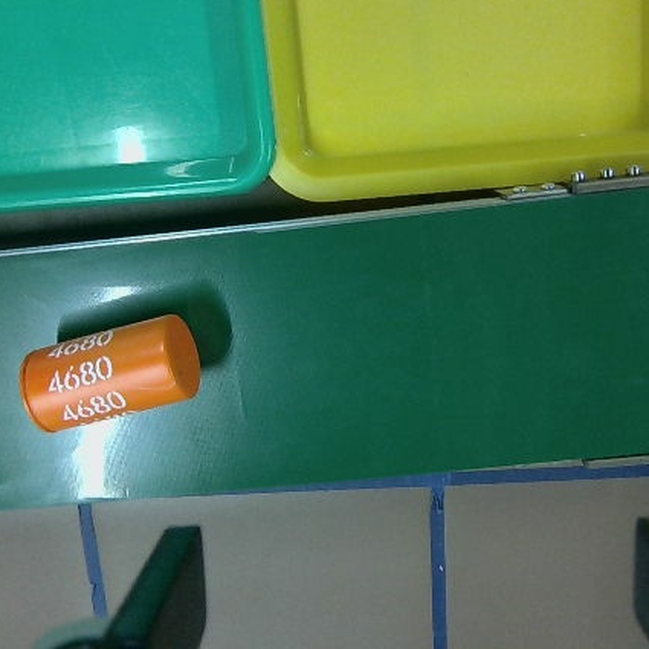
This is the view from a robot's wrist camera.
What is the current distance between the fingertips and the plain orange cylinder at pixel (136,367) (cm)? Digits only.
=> 24.2
